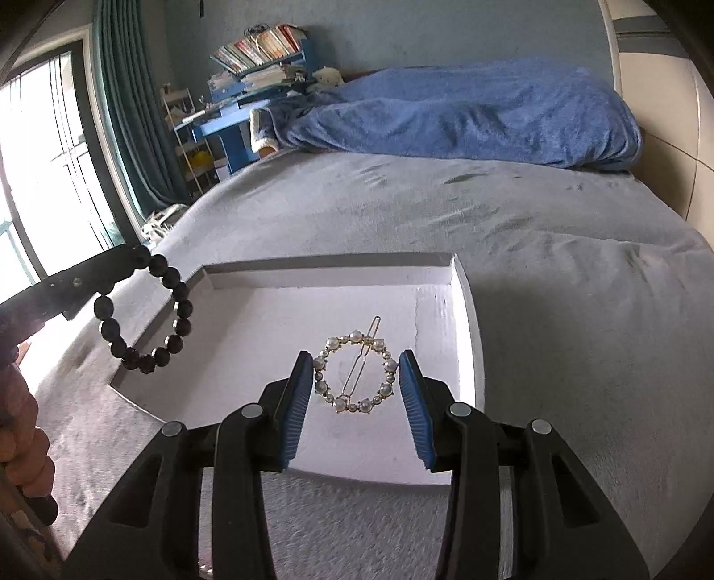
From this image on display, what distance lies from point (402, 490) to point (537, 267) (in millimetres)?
255

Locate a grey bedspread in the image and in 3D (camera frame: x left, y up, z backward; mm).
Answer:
(535,232), at (-246, 82, -306)

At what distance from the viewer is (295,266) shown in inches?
10.68

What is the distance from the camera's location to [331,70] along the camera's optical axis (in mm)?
1176

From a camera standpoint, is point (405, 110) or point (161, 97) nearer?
point (405, 110)

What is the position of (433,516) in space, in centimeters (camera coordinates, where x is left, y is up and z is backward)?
(-4.4, -12.1, -10.8)

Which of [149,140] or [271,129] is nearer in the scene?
[271,129]

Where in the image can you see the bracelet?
(184, 326)

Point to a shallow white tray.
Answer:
(469,312)

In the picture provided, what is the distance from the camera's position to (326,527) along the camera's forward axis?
0.367 feet

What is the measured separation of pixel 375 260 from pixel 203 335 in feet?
0.626

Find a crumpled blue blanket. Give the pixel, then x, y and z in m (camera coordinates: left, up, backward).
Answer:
(469, 116), at (-0.347, 0.529, -0.647)

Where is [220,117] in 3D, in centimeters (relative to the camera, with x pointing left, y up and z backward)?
(75.9, 100.4, -119.9)

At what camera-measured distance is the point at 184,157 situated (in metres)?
1.612

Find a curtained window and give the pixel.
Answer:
(53, 156)

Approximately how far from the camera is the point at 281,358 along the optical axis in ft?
0.709

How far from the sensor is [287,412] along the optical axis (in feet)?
0.259

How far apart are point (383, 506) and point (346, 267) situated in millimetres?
202

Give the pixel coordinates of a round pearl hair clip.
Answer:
(390, 365)

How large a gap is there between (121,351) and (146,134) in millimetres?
2053

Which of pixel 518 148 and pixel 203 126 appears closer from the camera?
pixel 518 148

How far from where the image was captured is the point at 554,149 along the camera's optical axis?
1.758ft

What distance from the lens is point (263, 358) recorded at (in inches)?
8.65
